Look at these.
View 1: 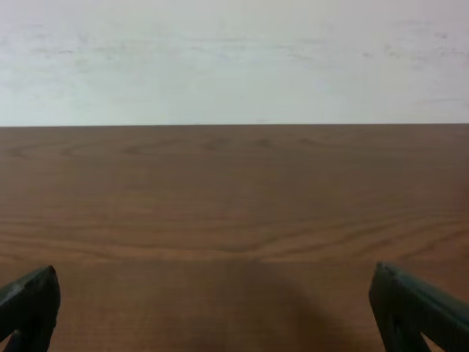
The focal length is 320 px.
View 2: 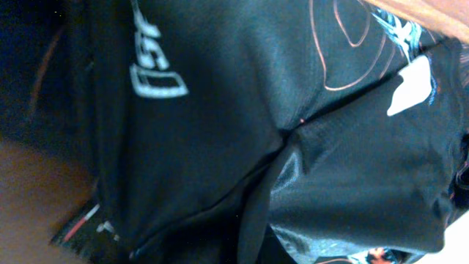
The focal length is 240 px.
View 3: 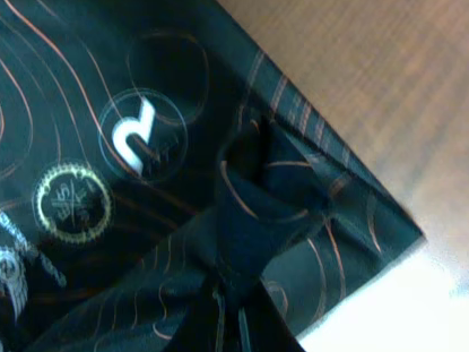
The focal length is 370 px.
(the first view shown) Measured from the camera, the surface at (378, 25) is 523 mm away.
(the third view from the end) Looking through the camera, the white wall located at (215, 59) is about 531 mm away.
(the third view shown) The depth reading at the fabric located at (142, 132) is 179 mm.
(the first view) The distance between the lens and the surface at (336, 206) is 400 mm.
